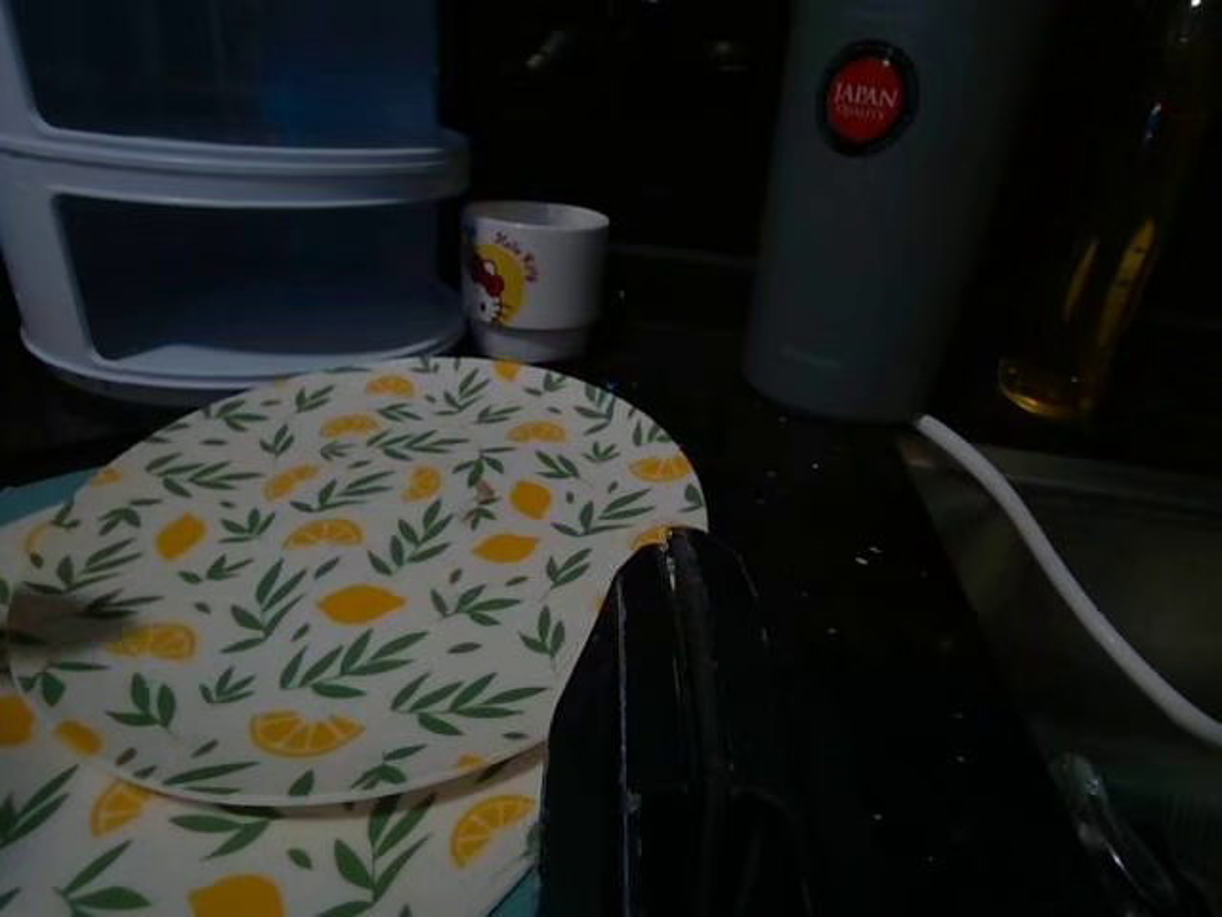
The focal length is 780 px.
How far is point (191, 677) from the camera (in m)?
0.192
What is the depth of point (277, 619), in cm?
21.0
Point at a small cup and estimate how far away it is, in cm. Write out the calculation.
Location: (531, 256)
Edge pixels: (463, 281), (600, 281)
Span in the image = 600 − 463 = 137 px
True span ≈ 7.7 cm
Depth = focal length × true span / span in the image = 780 × 7.7 / 137 = 43.8 cm
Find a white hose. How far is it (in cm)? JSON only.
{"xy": [1180, 711], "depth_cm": 35.9}
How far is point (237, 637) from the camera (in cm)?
20.4
